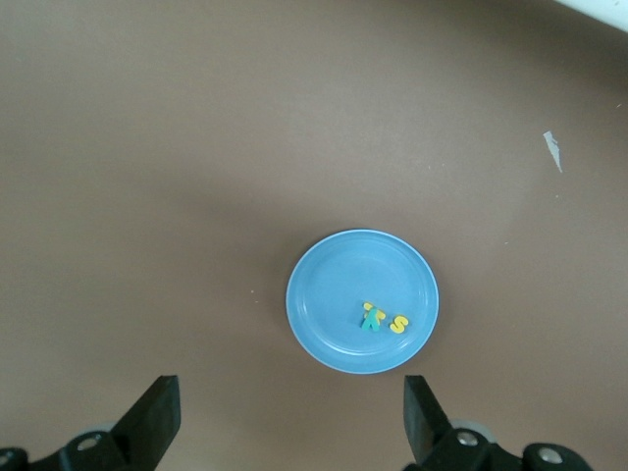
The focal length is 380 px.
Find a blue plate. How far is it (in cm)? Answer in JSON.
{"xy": [356, 267], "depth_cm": 50.9}
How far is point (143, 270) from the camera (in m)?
0.54
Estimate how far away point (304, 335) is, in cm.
51.4
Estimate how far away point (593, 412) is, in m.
0.53
